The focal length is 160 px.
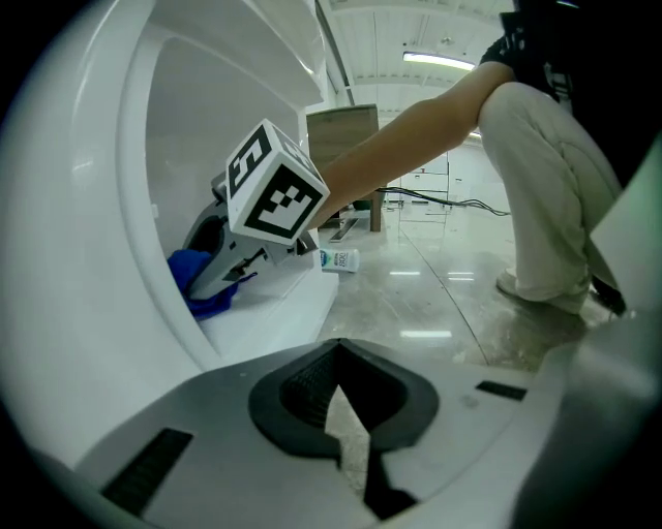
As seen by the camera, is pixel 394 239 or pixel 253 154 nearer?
pixel 253 154

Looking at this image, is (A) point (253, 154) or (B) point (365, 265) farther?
(B) point (365, 265)

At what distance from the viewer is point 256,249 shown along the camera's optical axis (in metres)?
0.132

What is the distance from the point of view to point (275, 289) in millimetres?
249

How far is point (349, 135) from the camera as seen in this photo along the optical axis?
29.04 inches

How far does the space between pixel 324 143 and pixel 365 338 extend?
1.002 meters

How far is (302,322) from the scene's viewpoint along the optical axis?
0.219 m

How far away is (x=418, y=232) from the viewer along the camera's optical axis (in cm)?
84.0

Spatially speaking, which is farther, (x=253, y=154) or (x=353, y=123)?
(x=353, y=123)

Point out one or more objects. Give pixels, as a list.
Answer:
- blue cloth (186, 266)

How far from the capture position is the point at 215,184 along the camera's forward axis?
0.120 m

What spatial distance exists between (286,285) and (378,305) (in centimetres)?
18.9

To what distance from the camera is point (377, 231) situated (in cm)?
91.2

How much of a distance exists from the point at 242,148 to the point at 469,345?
0.387m

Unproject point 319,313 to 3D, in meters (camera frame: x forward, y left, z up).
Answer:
(0.241, 0.022, -0.080)

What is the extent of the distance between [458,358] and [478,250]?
1.978 feet

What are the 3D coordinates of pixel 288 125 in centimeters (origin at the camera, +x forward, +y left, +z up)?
(21.4, 7.8, 24.1)

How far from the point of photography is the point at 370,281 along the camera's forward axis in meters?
0.402
